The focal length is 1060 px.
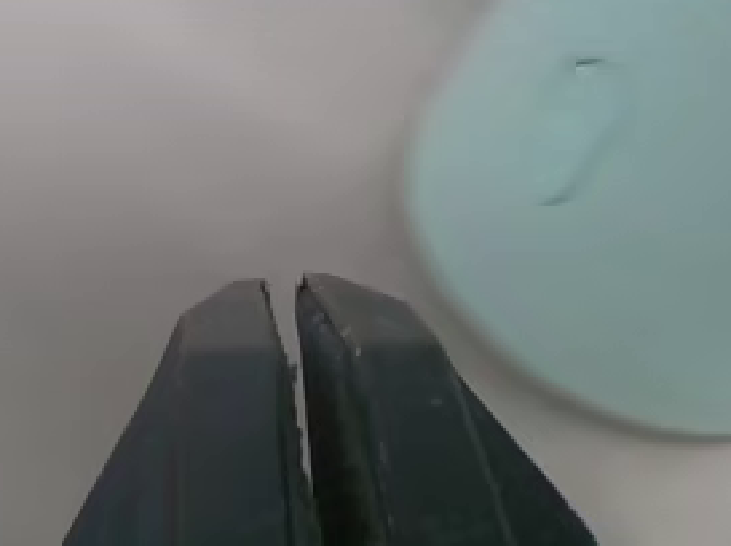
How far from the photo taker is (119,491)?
0.224 ft

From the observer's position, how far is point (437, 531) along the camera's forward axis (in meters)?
0.07

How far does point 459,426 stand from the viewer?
0.233 ft

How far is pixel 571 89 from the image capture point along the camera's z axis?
14.1 centimetres

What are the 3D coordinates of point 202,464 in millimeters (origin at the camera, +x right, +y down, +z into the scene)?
(-11, 12, 67)

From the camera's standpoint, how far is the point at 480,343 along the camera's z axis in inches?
6.38

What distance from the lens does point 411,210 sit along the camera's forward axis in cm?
17.2

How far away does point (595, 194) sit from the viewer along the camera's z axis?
143mm

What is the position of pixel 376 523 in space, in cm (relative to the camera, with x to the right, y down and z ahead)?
(0.0, 1.5, 6.6)

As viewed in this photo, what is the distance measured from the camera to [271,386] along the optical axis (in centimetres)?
7.3

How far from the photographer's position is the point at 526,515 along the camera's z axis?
0.220 ft
